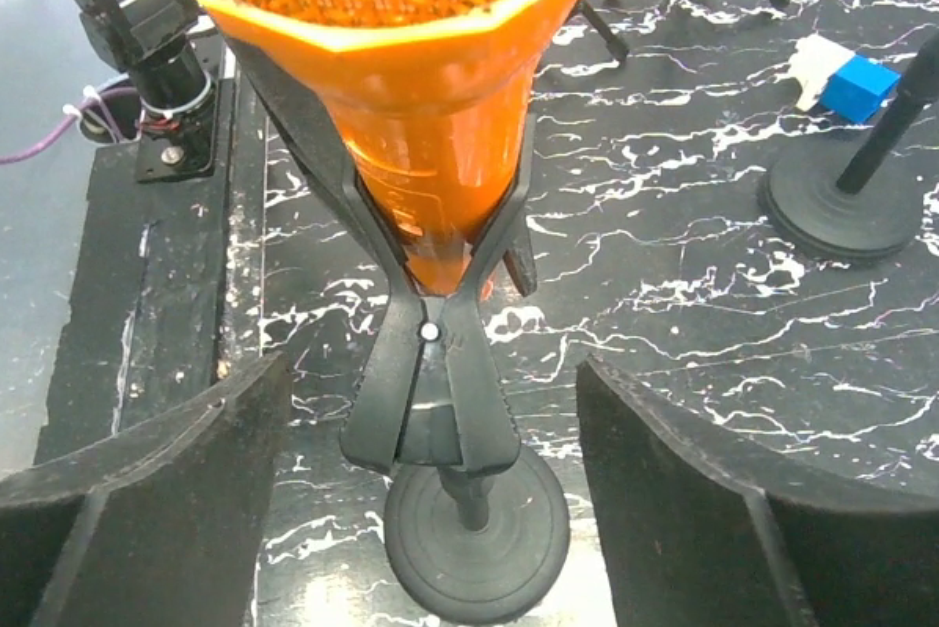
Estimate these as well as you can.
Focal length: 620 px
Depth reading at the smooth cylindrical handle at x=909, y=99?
369 mm.
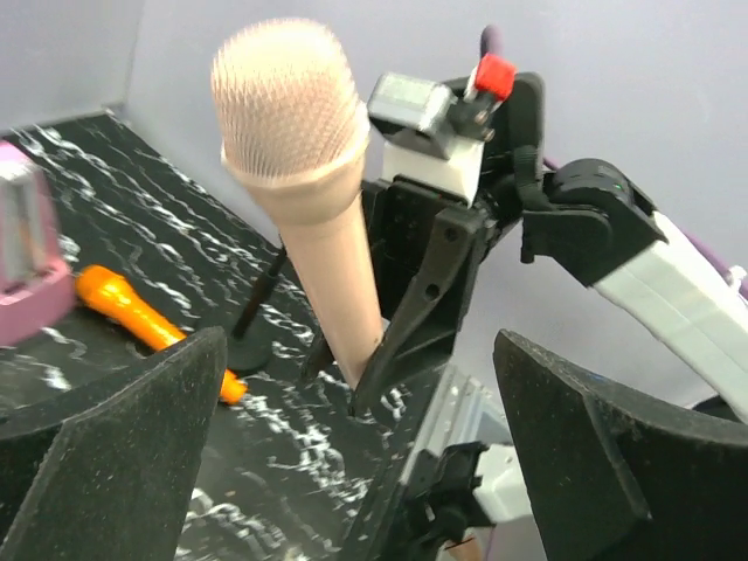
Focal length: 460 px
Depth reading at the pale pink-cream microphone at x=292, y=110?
129 mm.
